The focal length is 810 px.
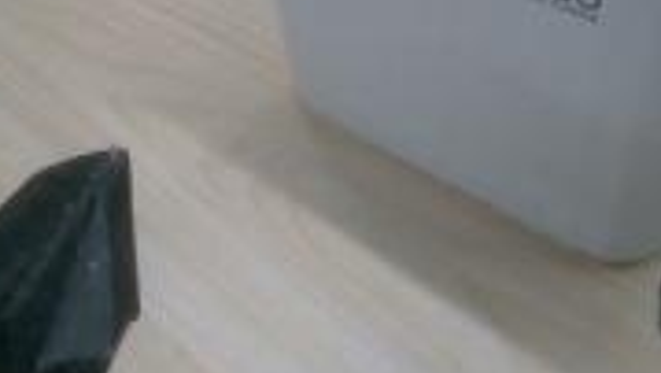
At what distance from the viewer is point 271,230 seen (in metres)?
0.262

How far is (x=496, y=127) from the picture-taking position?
224 mm

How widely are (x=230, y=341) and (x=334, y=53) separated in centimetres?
9.5

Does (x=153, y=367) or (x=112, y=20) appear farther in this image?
(x=112, y=20)

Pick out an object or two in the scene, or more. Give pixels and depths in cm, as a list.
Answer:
- white holder (507, 53): 20.1 cm

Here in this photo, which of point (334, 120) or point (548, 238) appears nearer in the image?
point (548, 238)

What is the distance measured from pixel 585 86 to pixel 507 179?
5.2 cm

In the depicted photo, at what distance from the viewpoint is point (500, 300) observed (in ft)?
0.780

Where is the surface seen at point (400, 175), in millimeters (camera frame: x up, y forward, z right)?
(4, 273, 24)

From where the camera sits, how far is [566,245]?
0.243 m

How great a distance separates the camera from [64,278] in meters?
0.077

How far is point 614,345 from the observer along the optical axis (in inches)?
8.86

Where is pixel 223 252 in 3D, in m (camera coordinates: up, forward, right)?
(-0.021, 0.259, -0.034)

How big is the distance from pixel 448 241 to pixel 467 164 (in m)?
0.025

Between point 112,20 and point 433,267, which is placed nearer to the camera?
point 433,267

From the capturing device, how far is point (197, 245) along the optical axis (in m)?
0.262

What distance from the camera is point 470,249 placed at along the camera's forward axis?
251 mm

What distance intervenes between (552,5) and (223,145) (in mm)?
144
